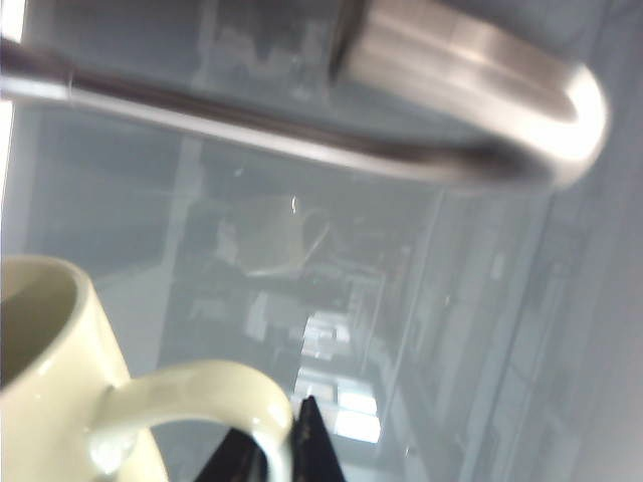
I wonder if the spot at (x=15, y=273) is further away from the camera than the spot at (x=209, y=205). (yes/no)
No
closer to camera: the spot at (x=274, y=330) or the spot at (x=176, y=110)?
The spot at (x=176, y=110)
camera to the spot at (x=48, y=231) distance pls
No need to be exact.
36 cm
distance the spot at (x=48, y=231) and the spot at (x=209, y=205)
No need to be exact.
13 cm
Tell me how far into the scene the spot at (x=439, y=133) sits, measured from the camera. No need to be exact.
34 cm
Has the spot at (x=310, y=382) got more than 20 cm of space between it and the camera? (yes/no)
Yes
